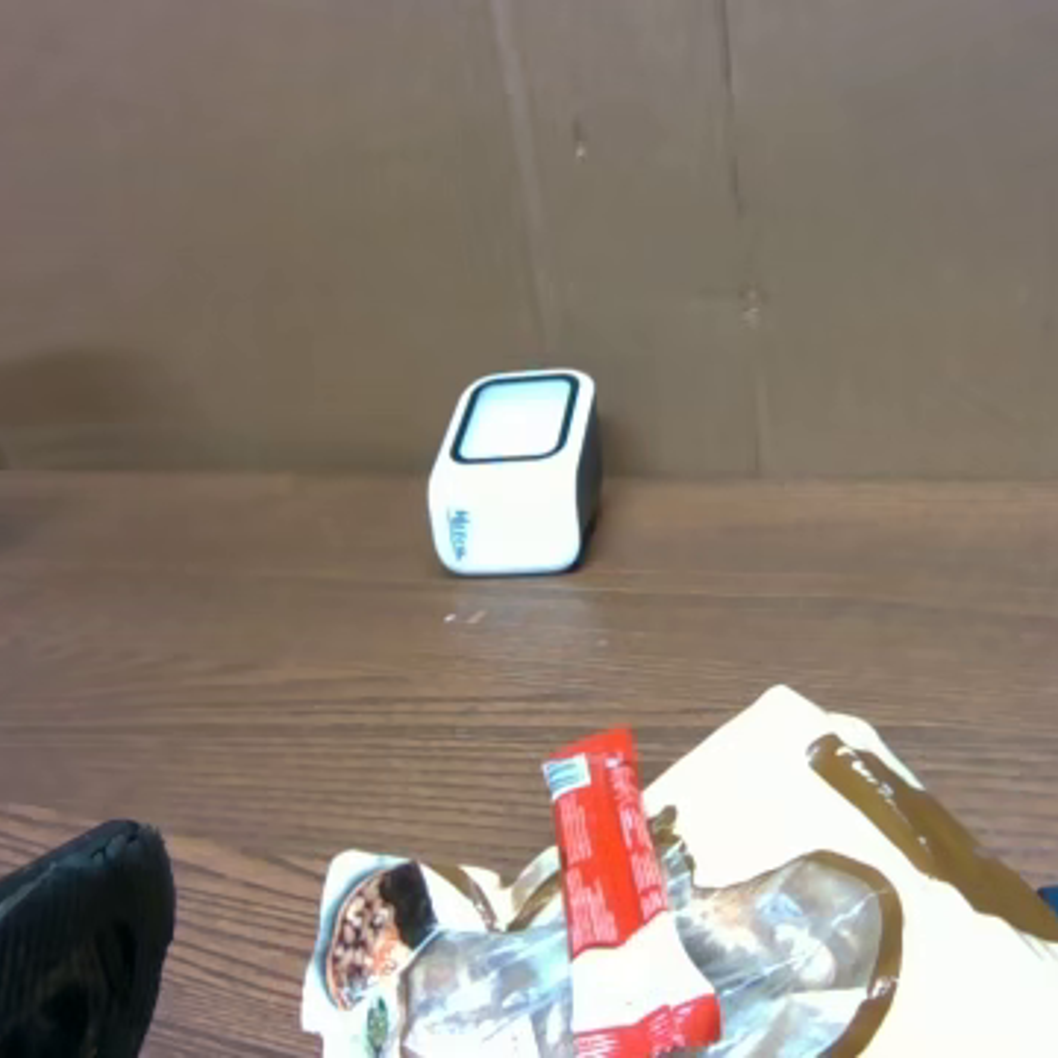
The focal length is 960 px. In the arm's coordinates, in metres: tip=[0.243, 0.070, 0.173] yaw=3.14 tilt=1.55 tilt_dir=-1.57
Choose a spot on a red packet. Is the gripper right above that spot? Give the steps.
Red packet: pixel (648, 1012)
Where the gripper would land: below the picture
Gap right in the picture ~ -0.011 m
Gap up in the picture ~ 0.070 m
Picture right, in the arm's axes = (cos(yaw), sin(yaw)) = (cos(3.14), sin(3.14)) = (-1.000, 0.002)
Picture up, in the arm's axes = (-sin(yaw), cos(yaw)) = (-0.002, -1.000)
Move = gap right * picture right + gap up * picture up = -0.011 * (-1.000, 0.002) + 0.070 * (-0.002, -1.000) = (0.011, -0.070) m
Target = tip + move = (0.243, 0.070) + (0.011, -0.070) = (0.254, 0.000) m
Length of the move = sqrt(0.011**2 + (-0.070)**2) = 0.071 m
Lined up (within 0.02 m)? 0.071 >= 0.02, so no
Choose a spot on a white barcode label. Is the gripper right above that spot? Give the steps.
White barcode label: pixel (568, 774)
Where the gripper would land: below the picture
Gap right in the picture ~ -0.040 m
Gap up in the picture ~ 0.182 m
Picture right, in the arm's axes = (cos(yaw), sin(yaw)) = (cos(3.14), sin(3.14)) = (-1.000, 0.002)
Picture up, in the arm's axes = (-sin(yaw), cos(yaw)) = (-0.002, -1.000)
Move = gap right * picture right + gap up * picture up = -0.040 * (-1.000, 0.002) + 0.182 * (-0.002, -1.000) = (0.040, -0.182) m
Target = tip + move = (0.243, 0.070) + (0.040, -0.182) = (0.283, -0.112) m
Length of the move = sqrt(0.040**2 + (-0.182)**2) = 0.186 m
Lined up (within 0.02 m)? 0.186 >= 0.02, so no
